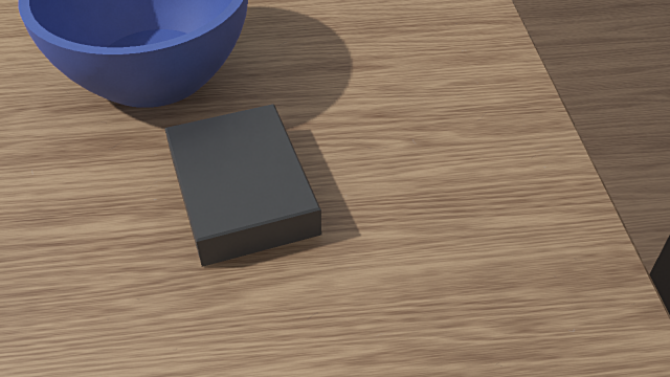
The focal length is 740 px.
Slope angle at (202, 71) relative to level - 64°
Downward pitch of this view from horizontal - 47°
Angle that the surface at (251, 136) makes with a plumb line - 90°
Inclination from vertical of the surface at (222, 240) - 1°
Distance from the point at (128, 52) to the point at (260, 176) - 73 millimetres
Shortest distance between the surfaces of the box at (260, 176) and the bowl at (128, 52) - 19 millimetres
